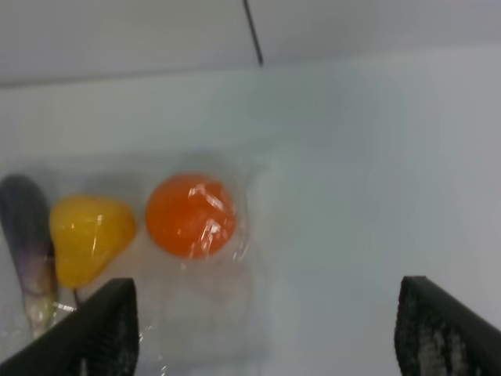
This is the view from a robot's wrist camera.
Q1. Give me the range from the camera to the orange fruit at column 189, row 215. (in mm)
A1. 391

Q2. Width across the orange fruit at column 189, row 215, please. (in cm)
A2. 7.9

